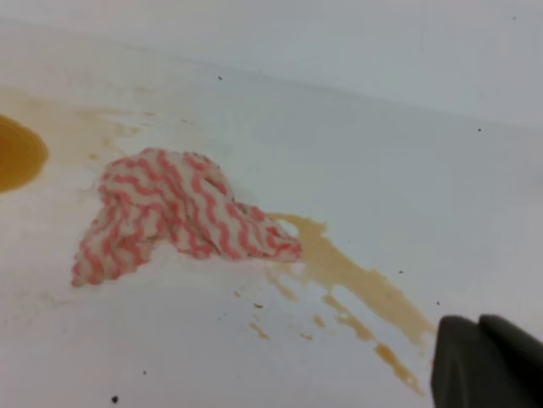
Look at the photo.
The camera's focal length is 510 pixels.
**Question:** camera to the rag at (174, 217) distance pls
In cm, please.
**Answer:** It's 35.1 centimetres away.

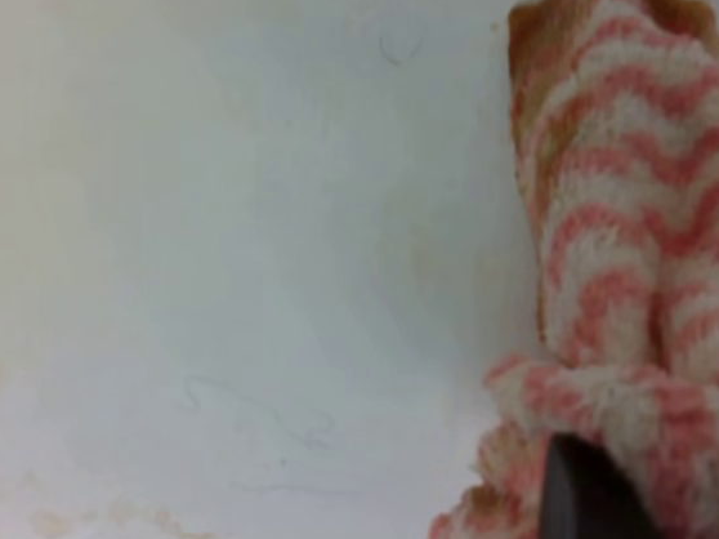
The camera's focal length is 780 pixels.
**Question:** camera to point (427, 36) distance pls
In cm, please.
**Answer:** It's 21.9 centimetres away.

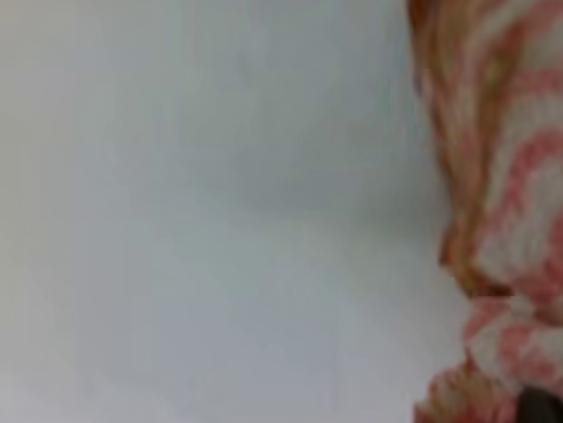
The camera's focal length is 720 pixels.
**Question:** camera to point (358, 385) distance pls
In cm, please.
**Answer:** It's 21.9 centimetres away.

